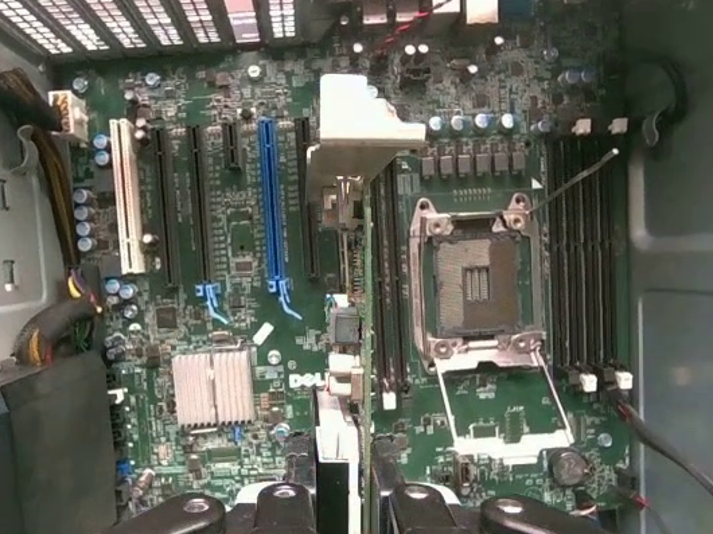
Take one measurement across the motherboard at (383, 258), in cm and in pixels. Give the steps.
Real size ≈ 30.6 cm
Edge pixels: (101, 269), (624, 250)
Apparent size = √((624 - 101)² + (269 - 250)²) = 523 px
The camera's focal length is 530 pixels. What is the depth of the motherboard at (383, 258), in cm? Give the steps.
Depth = focal length × real size / apparent size = 530 × 30.6 / 523 = 31.0 cm
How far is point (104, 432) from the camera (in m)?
0.281
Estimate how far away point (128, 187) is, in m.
0.294
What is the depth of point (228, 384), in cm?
30.7
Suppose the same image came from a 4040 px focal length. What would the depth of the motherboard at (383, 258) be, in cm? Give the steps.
Depth = focal length × real size / apparent size = 4040 × 30.6 / 523 = 236.4 cm
